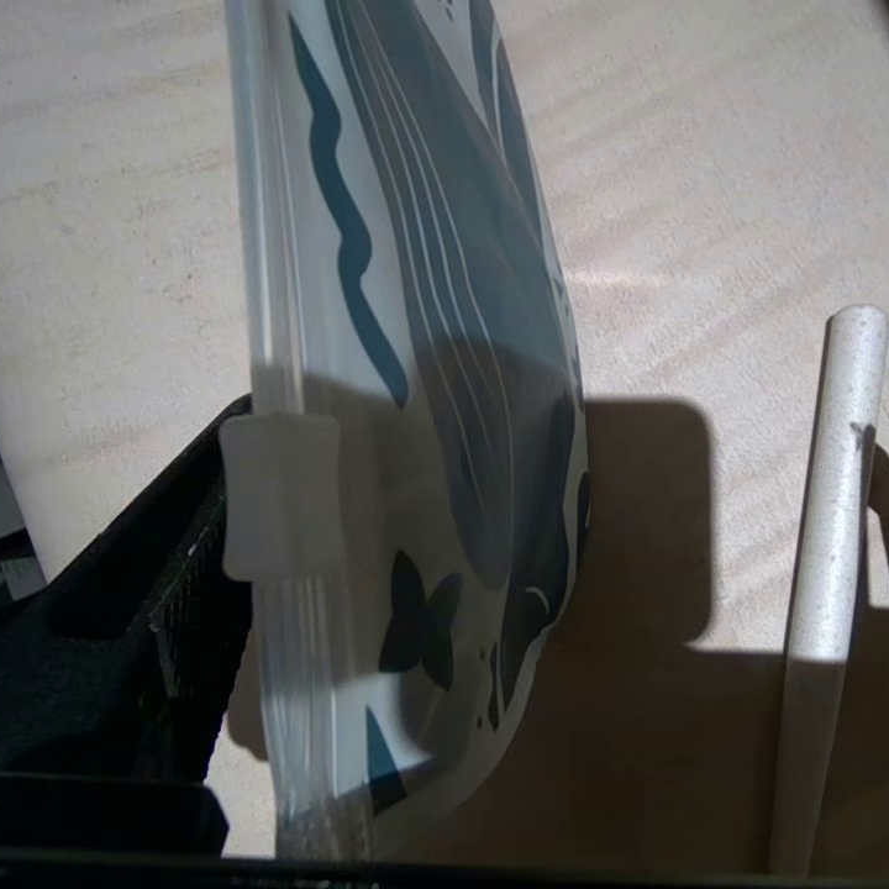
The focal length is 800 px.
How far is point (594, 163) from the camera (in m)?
0.160
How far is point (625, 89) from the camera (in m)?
0.161
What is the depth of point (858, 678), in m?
0.150
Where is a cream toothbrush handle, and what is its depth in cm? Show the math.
Position in the image: (838, 494)
Edge pixels: (791, 586), (859, 594)
Apparent size = √((859 − 791)² + (594 − 586)²) = 68 px
True size ≈ 1.3 cm
Distance = focal length × true size / apparent size = 800 × 1.3 / 68 = 15.3 cm
